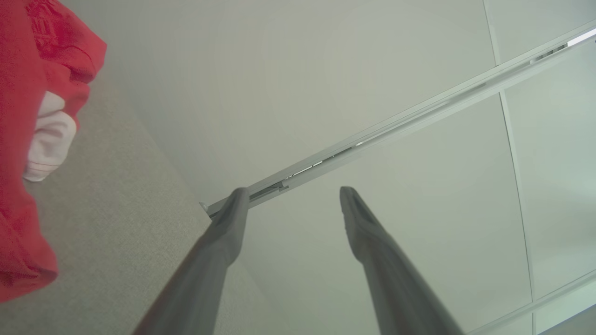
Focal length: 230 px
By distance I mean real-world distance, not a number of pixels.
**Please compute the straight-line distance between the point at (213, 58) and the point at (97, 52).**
around 0.403 meters

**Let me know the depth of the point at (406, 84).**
around 0.649 meters

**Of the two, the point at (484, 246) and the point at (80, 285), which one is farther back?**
the point at (484, 246)

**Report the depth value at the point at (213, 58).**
around 0.581 meters

